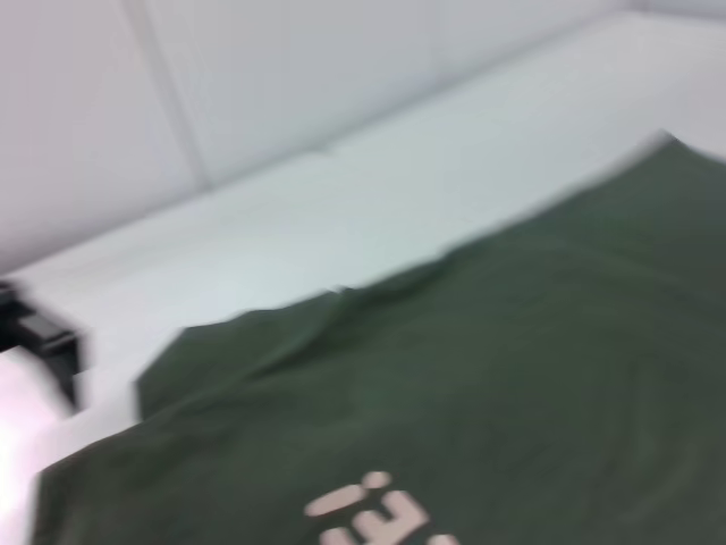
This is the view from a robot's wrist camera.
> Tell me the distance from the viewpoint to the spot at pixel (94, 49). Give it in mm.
712 millimetres.
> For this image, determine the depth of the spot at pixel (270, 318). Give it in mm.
603 millimetres.
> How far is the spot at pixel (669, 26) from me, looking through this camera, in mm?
1111 millimetres.
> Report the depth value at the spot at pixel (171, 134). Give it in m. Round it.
0.79 metres.
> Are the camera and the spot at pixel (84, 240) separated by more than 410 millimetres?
Yes.
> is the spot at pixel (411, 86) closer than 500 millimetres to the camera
No.
